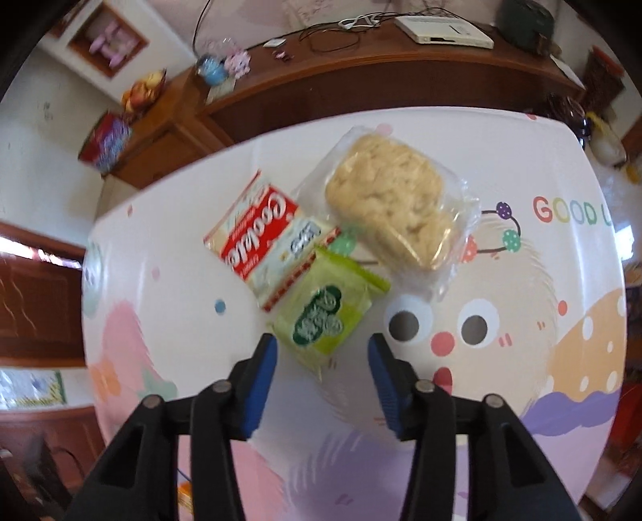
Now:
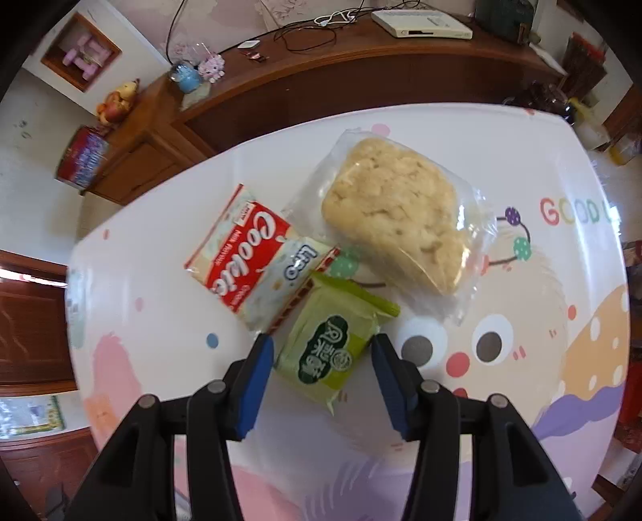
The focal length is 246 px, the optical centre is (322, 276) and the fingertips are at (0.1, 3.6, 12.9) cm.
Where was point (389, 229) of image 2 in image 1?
[380, 209]
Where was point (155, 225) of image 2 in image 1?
[177, 203]
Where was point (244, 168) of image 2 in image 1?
[262, 157]
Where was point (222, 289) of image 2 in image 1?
[235, 260]
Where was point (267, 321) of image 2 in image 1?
[272, 288]
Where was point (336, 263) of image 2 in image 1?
[336, 242]
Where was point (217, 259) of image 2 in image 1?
[233, 234]
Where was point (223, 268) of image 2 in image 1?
[237, 242]
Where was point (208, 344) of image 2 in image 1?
[216, 310]
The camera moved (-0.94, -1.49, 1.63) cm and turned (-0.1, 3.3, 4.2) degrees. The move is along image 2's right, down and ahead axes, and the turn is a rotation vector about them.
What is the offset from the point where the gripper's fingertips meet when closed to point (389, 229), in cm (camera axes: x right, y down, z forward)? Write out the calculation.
In image 1: (380, 209)
Lens distortion: small
Without the rotation = (380, 209) rotated by (0.1, -3.3, -4.2) degrees = (360, 206)
Shift in x = 360 - 389 = -29 px
Pixels from centre = 360 - 322 = 38 px
Depth = (focal length * move right - pixels from centre * move ahead) / shift = (246 * (-0.94) - 38 * 1.63) / (-29) = (-231.24 - 61.94) / (-29) = -293.18 / (-29) = 10.1 cm
Right of the camera: about 2.9 cm
Down from the camera: about -2.0 cm
From the fingertips = (right, down, depth) - fingertips = (2.9, -2.0, 10.1) - (0.1, 3.6, 12.9) = (2.8, -5.6, -2.8) cm
Between the fingers? no
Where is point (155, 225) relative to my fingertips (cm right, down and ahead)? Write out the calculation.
In image 1: (177, 203)
Lens distortion: too large to triangulate
Depth by eye: about 17.3 cm
Right of the camera: about -14.4 cm
Down from the camera: about -4.4 cm
From the fingertips = (right, down, depth) - fingertips = (-14.4, -4.4, 17.3) - (0.1, 3.6, 12.9) = (-14.5, -8.0, 4.4) cm
Between the fingers? no
